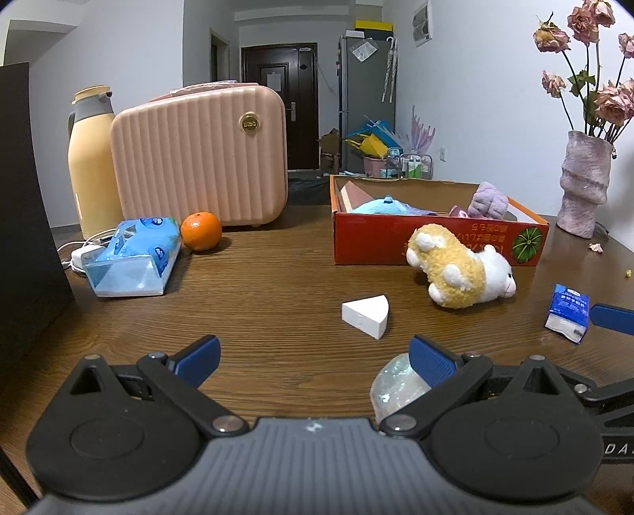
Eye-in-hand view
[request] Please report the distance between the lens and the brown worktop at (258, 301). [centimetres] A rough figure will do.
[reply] approx. 31 centimetres
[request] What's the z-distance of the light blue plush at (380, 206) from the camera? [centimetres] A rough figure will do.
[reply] approx. 34 centimetres
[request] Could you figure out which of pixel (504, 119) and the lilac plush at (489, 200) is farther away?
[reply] pixel (504, 119)
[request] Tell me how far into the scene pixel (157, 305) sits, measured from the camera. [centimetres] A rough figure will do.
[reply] approx. 30 centimetres
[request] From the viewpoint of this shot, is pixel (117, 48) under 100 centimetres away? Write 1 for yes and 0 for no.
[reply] 0
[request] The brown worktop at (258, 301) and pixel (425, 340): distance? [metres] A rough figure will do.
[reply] approx. 0.22 metres
